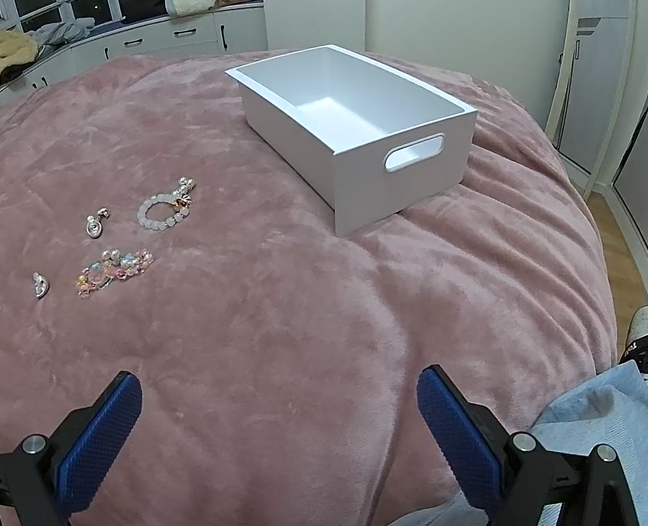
> Find the distance between the empty white rectangular box at pixel (358,125) and the camera. Measure in centimetres. Roughly is fine.
47
